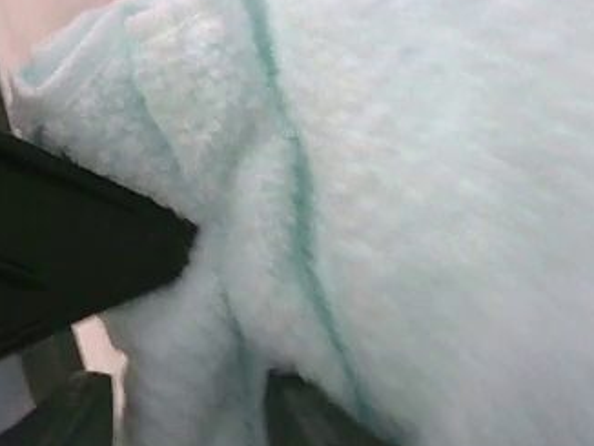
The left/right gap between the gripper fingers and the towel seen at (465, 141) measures 4.3 centimetres right.
